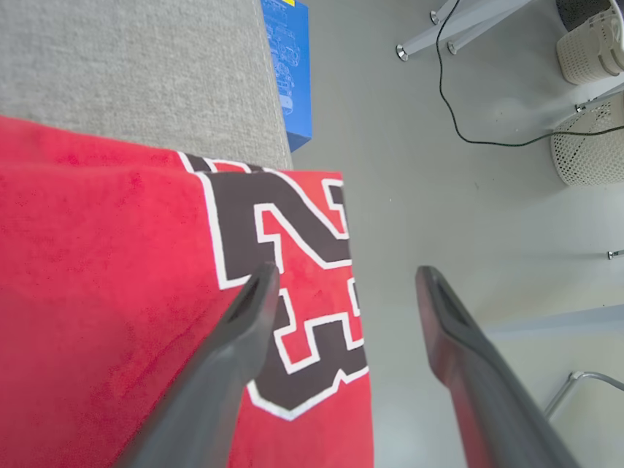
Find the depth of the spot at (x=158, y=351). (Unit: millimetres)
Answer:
130 millimetres
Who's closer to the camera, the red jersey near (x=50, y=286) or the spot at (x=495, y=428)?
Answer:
the spot at (x=495, y=428)
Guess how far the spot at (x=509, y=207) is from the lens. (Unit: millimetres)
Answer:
1155 millimetres
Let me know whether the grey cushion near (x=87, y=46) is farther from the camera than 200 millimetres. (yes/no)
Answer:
no
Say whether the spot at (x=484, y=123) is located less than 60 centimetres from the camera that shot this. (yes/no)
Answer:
no
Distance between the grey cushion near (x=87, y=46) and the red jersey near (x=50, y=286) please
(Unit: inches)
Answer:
3 inches
